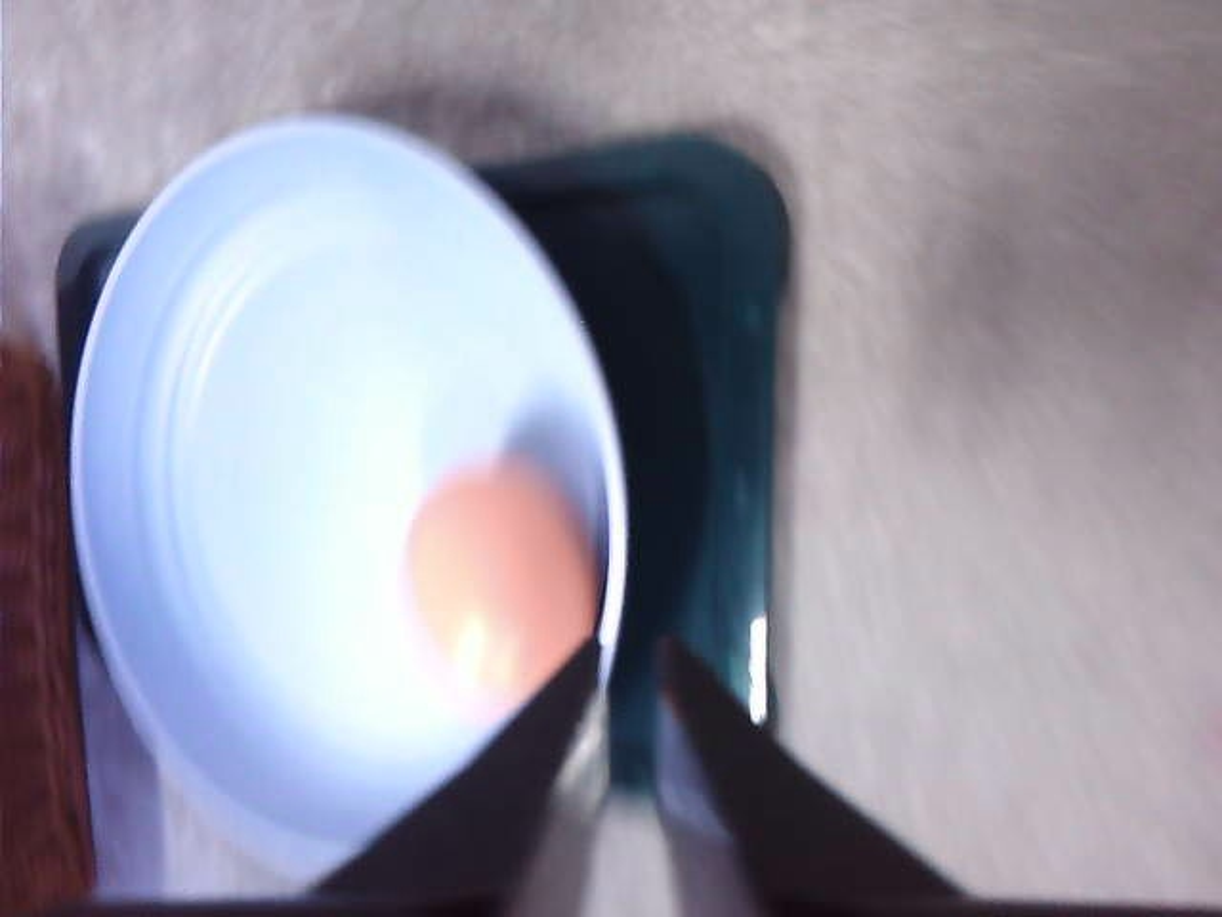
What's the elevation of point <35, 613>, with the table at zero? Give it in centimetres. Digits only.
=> 1.6
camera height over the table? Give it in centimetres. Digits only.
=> 18.2
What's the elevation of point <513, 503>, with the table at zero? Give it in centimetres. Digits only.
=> 3.6
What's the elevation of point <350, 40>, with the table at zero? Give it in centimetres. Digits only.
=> 0.0
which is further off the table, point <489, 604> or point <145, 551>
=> point <489, 604>
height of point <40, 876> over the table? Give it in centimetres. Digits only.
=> 2.6
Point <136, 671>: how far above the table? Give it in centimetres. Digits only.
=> 2.8
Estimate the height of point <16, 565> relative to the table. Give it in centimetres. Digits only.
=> 2.2
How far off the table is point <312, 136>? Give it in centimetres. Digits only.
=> 3.1
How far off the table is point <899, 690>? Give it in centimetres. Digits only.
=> 0.0
